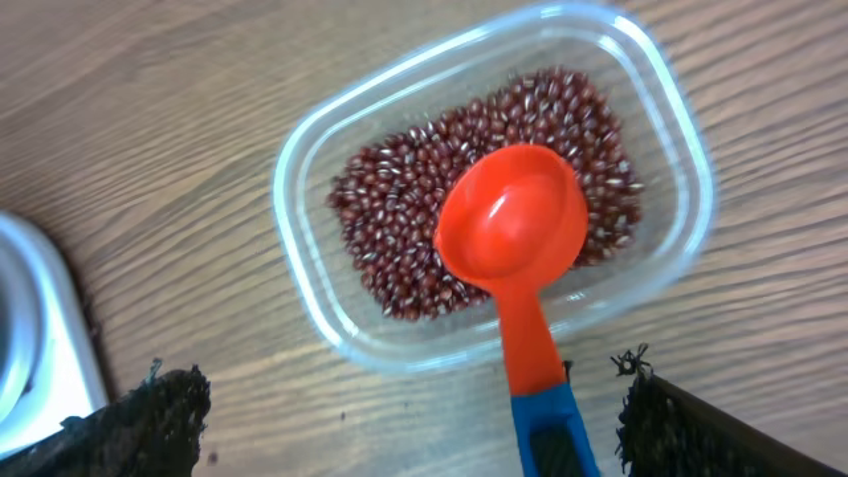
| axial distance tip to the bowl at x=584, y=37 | 110mm |
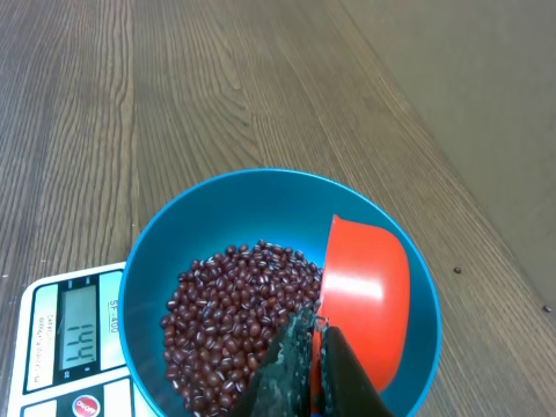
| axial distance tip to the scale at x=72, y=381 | 81mm |
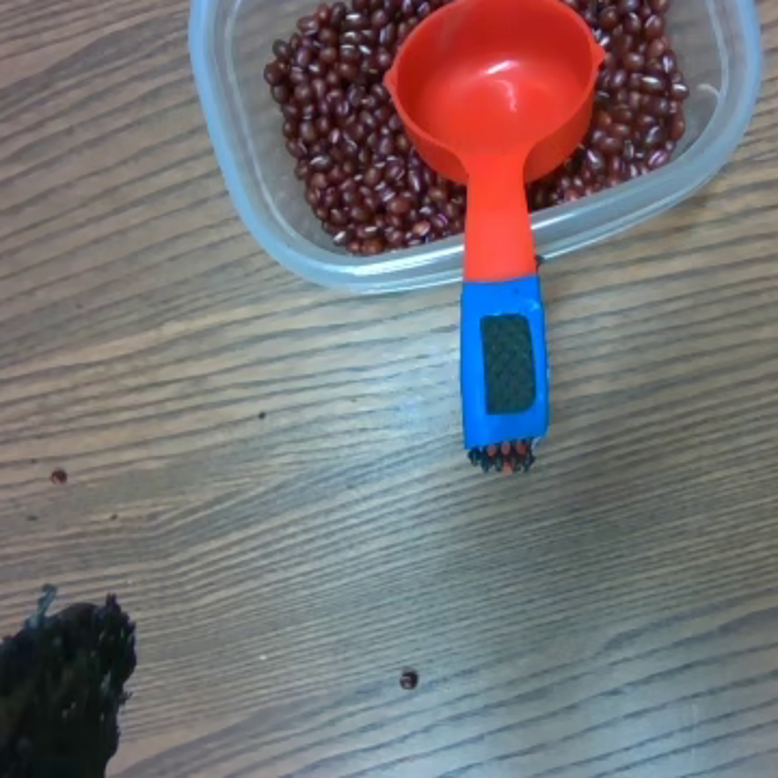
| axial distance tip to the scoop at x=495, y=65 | 193mm |
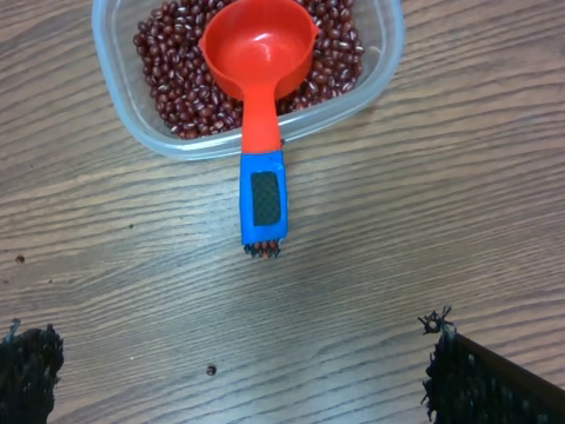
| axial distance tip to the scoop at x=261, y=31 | 192mm |
